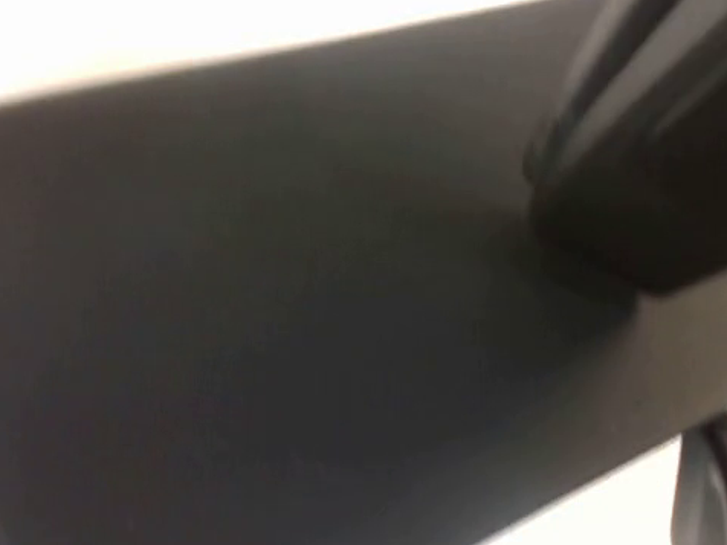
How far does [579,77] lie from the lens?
0.086 meters

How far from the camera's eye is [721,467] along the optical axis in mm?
94

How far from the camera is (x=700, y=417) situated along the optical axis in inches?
4.42

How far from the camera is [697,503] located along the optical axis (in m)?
0.103

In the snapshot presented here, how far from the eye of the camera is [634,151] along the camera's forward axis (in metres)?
0.089
